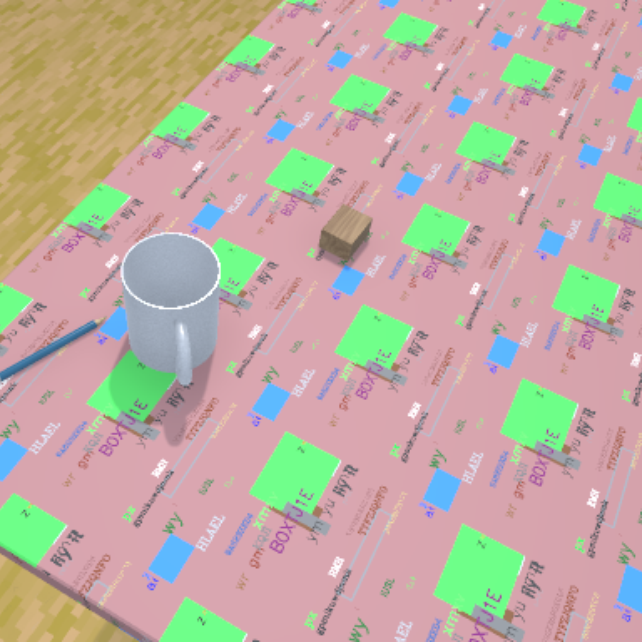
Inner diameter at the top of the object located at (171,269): 76 mm
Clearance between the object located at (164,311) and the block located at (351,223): 137 mm
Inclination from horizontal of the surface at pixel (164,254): 90 deg
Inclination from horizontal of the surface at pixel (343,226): 0 deg
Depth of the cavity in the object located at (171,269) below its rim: 87 mm
